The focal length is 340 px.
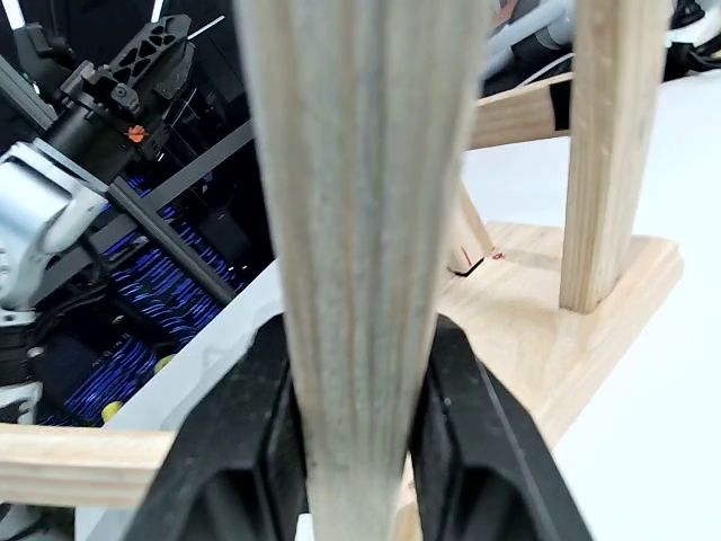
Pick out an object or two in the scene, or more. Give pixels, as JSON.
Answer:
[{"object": "leg", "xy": [361, 203]}]

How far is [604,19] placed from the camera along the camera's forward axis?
10.6cm

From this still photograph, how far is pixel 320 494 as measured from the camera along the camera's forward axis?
7.5 cm

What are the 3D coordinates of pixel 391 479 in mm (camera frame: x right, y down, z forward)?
(7, 41, 74)

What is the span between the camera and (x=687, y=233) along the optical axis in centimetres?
22.4

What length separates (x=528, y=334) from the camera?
19.6cm

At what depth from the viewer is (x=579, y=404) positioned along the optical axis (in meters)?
0.179

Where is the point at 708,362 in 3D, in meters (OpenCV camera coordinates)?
(0.172, 0.036, 0.167)

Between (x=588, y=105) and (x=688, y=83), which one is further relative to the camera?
(x=688, y=83)

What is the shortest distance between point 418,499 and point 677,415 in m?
0.165

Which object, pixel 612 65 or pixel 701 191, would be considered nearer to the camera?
pixel 612 65

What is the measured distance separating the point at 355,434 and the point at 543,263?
8.25 inches

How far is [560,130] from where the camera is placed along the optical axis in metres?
0.154

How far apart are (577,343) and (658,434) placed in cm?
5.1

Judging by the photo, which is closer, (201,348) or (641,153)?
(641,153)

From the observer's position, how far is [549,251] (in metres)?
0.234

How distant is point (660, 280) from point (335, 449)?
0.690 ft

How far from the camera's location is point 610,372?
187 millimetres
